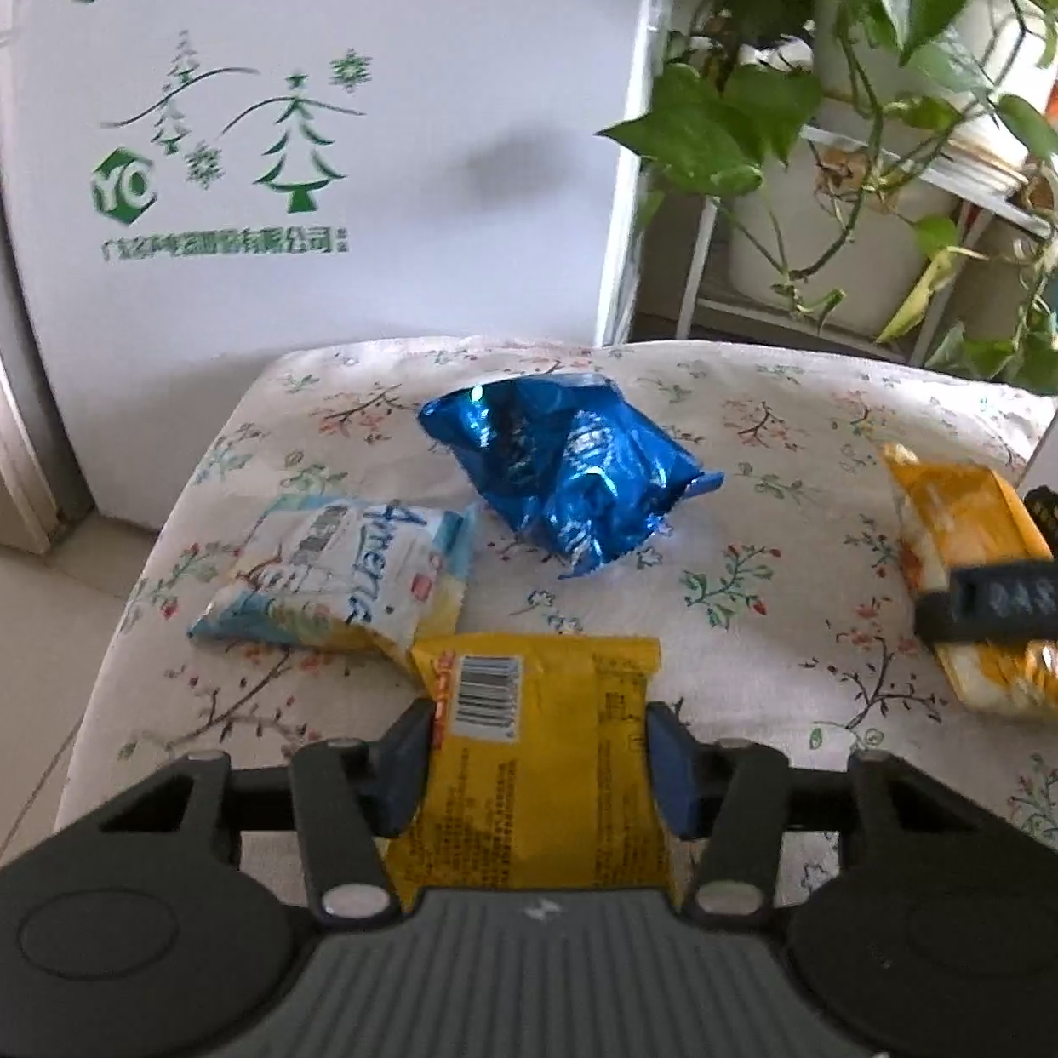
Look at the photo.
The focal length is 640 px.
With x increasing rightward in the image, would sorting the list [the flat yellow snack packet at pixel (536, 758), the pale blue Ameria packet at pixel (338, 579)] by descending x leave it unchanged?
yes
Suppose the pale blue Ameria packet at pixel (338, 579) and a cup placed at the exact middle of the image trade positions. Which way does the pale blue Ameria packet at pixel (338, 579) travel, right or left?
right
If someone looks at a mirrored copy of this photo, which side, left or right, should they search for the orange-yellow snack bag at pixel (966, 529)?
left
